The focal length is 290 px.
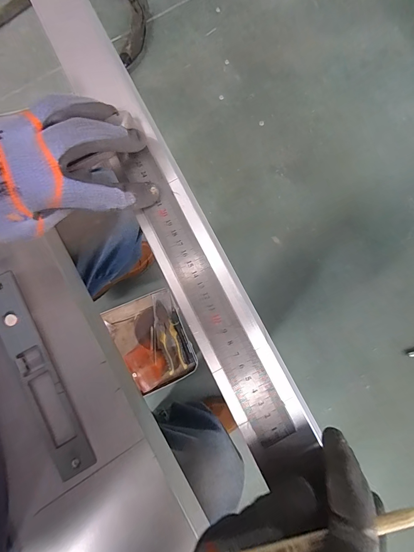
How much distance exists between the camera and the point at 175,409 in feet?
1.777

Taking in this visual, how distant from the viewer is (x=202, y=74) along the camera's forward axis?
1.004m

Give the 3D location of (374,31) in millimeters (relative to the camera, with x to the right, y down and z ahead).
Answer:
(648, -945, 989)

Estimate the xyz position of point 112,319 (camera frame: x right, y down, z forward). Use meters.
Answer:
(-0.260, 0.114, 0.849)

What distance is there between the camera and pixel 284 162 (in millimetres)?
980

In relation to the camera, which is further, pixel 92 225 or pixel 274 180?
pixel 274 180

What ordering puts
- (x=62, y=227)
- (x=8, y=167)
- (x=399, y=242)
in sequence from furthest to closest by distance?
(x=399, y=242)
(x=62, y=227)
(x=8, y=167)

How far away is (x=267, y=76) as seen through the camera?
992 millimetres

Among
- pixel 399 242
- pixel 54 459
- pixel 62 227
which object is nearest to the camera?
pixel 54 459

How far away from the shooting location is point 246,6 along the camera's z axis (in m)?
1.021

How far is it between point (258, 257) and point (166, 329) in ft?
1.176

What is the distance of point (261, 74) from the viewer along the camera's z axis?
3.261 ft

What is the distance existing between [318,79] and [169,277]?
43.56 inches

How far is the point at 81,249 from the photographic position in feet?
1.396

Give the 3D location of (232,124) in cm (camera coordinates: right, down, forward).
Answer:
(9.3, -54.5, 98.6)

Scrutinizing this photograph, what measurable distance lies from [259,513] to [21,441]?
0.258m

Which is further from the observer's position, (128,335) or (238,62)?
(238,62)

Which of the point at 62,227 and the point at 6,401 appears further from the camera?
the point at 62,227

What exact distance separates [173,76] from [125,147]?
3.244ft

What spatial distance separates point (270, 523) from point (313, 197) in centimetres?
93.7

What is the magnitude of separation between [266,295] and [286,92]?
0.739m

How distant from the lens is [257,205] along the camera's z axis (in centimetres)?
97.1

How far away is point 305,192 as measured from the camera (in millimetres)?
966
